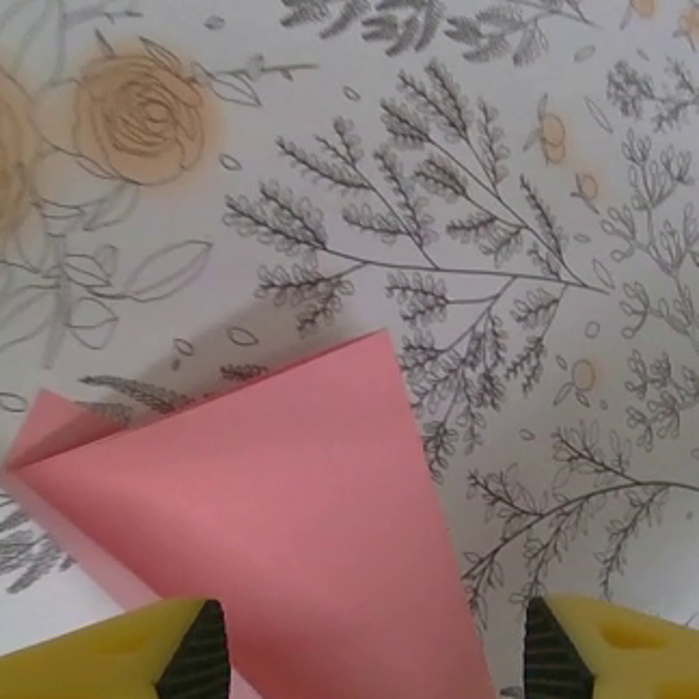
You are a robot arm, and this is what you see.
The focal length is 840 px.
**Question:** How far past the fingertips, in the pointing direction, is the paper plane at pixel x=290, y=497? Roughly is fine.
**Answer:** About 3 in

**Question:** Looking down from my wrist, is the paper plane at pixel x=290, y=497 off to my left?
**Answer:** Yes

